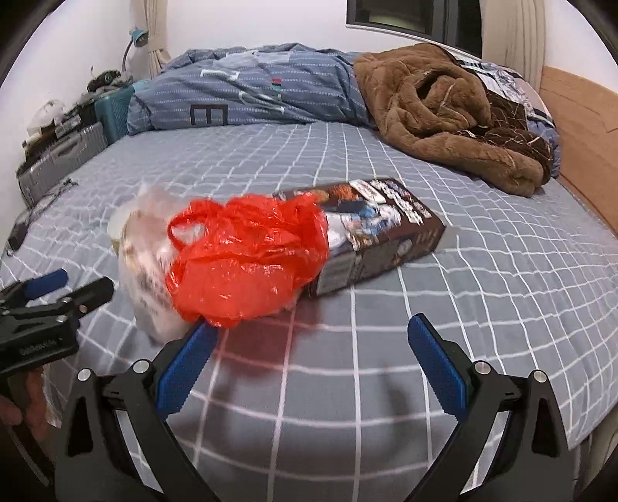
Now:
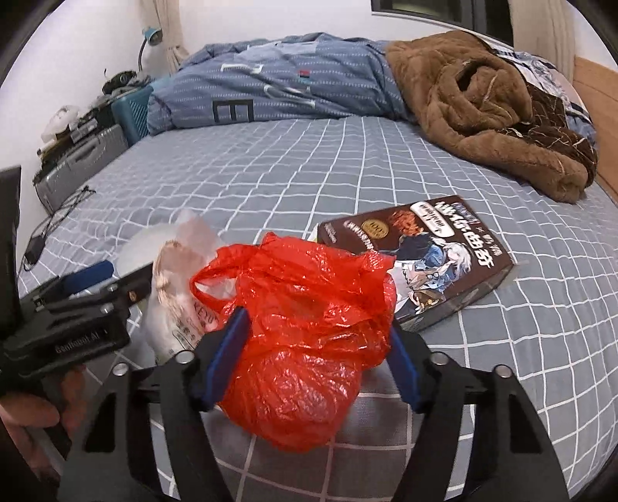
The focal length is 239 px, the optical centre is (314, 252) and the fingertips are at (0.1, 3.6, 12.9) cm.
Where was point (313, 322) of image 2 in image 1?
[258, 243]
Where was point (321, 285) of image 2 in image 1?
[268, 219]
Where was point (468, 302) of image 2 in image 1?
[405, 258]
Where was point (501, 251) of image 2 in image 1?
[431, 215]
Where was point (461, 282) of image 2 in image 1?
[392, 231]
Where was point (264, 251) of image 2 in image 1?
[229, 204]
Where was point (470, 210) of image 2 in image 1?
[402, 186]
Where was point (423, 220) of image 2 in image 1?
[359, 190]
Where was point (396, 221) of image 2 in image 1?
[335, 190]
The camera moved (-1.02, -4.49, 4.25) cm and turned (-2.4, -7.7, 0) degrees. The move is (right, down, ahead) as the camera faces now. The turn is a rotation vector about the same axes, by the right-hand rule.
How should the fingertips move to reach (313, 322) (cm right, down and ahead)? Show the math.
Same point in image 1: (258, 243)
Lens distortion: small
Corrected for the turn = (258, 243) rotated by (2.4, 7.7, 0) degrees = (291, 233)
Disparity in y = 233 - 322 = -89 px
Pixels from centre = 233 - 252 = -19 px
Depth = (focal length * move down - pixels from centre * move ahead) / disparity = (239 * (-4.49) - (-19) * 4.25) / (-89) = (-1073.11 - (-80.75)) / (-89) = -992.36 / (-89) = 11.2 cm
Right of the camera: about 0.0 cm
Down from the camera: about 3.4 cm
From the fingertips = (right, down, depth) - fingertips = (0.0, 3.4, 11.2) - (0.1, 3.6, 12.9) = (-0.1, -0.2, -1.7) cm
Is that point where the fingertips would close? yes
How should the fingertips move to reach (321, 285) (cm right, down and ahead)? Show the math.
Same point in image 1: (268, 219)
Lens distortion: small
Corrected for the turn = (268, 219) rotated by (2.4, 7.7, 0) degrees = (300, 209)
Disparity in y = 209 - 285 = -76 px
Pixels from centre = 209 - 252 = -43 px
Depth = (focal length * move down - pixels from centre * move ahead) / disparity = (239 * (-4.49) - (-43) * 4.25) / (-76) = (-1073.11 - (-182.75)) / (-76) = -890.36 / (-76) = 11.7 cm
Right of the camera = (x - centre x) * depth / focal length = (321 - 314) * 11.7 / 239 = 0.3 cm
Down from the camera = (y - centre y) * depth / focal length = (285 - 252) * 11.7 / 239 = 1.6 cm
From the fingertips = (right, down, depth) - fingertips = (0.3, 1.6, 11.7) - (0.1, 3.6, 12.9) = (0.2, -2.0, -1.2) cm
Is that point where the fingertips would close? no
